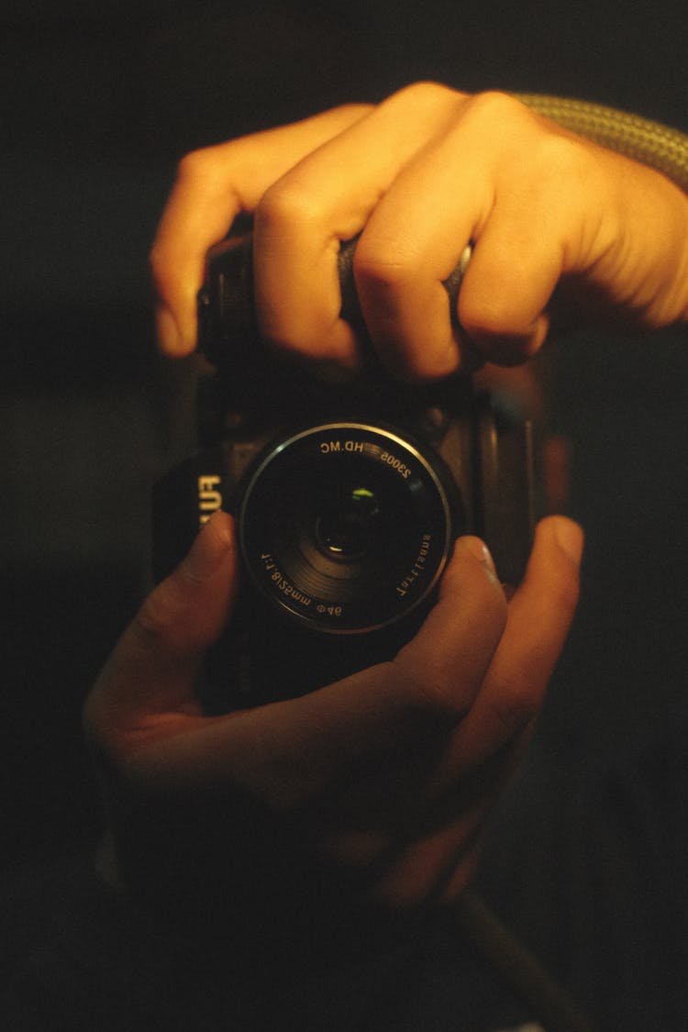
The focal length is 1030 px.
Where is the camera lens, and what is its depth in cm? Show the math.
Pixel: (348, 527)
Opposite edges: (242, 558), (455, 492)
Apparent size = √((455 - 242)² + (558 - 492)²) = 223 px
True size ≈ 5.7 cm
Distance = focal length × true size / apparent size = 1030 × 5.7 / 223 = 26.3 cm
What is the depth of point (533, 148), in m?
0.257
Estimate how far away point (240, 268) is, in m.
0.265
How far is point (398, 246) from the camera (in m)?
0.240
